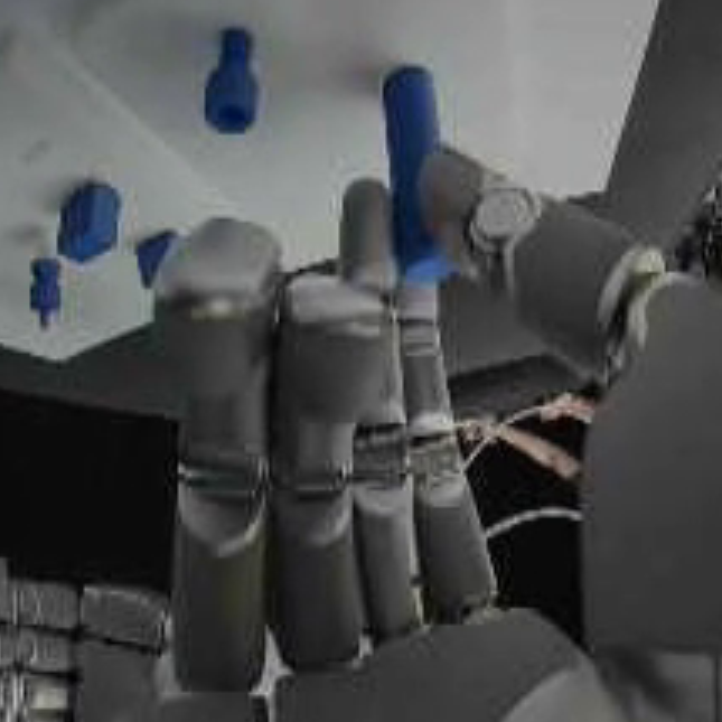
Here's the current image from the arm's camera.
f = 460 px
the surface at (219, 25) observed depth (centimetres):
10.9
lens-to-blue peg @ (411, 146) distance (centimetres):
12.6
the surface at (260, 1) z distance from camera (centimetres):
10.5
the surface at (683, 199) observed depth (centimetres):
22.9
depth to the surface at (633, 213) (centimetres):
24.3
